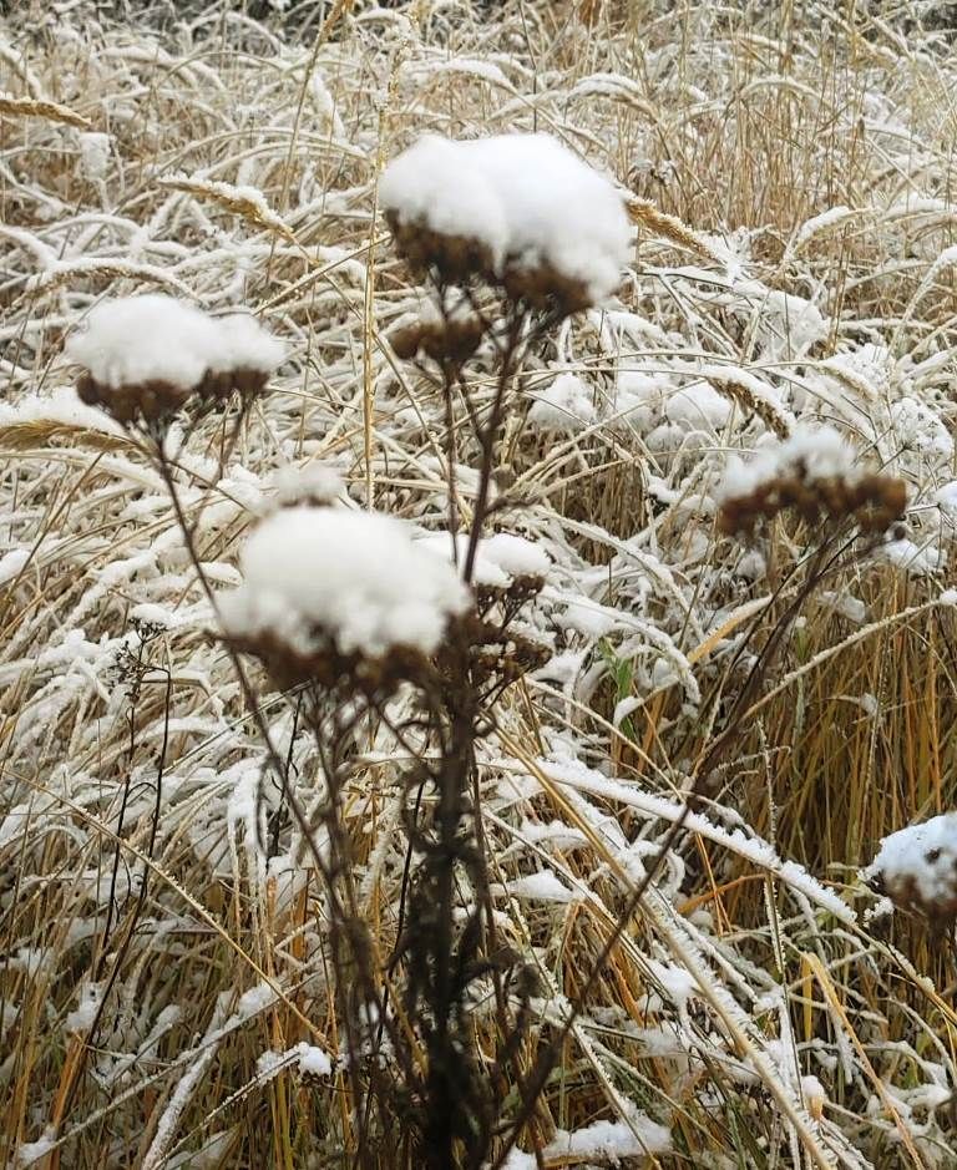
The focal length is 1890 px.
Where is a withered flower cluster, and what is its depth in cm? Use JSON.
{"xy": [818, 501], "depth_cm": 64.2}
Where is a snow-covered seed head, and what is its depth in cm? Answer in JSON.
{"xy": [342, 598], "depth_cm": 50.3}
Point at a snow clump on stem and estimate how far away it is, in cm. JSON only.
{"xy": [509, 216], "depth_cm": 59.2}
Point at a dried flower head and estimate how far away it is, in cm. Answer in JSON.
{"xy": [168, 358], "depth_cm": 61.7}
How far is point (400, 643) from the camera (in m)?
0.507
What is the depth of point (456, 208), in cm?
58.6
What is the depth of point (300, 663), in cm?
50.8
